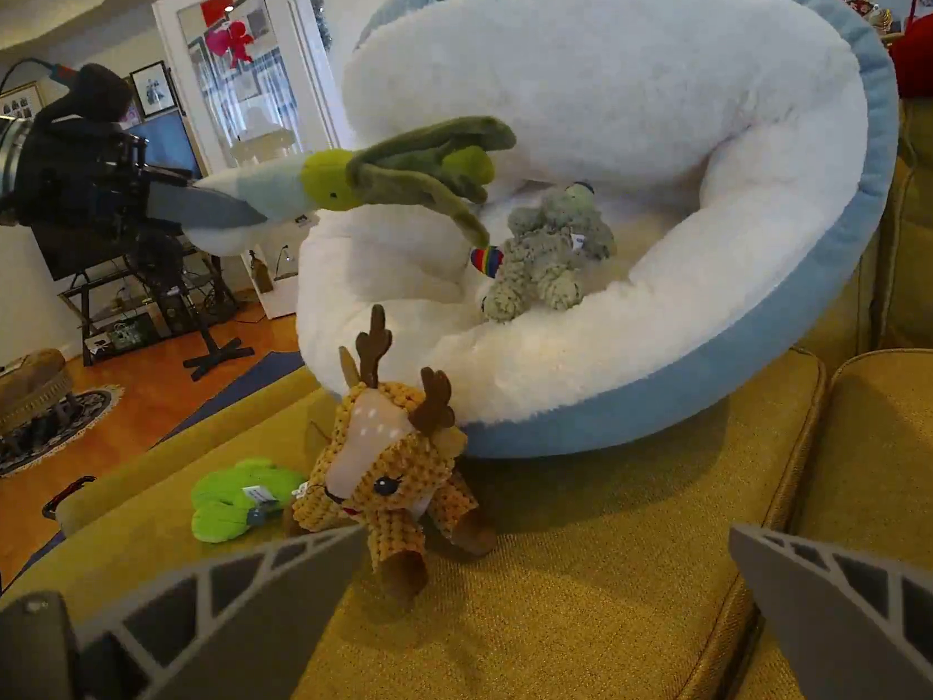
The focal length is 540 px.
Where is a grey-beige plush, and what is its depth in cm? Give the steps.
Position in the image: (551, 259)
Opposite edges: (495, 280), (608, 226)
Apparent size = √((608 - 495)² + (280 - 226)²) = 125 px
True size ≈ 9.0 cm
Distance = focal length · true size / apparent size = 540 · 9.0 / 125 = 38.9 cm
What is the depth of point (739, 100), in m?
0.281
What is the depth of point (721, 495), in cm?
35.7
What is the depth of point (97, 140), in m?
0.304
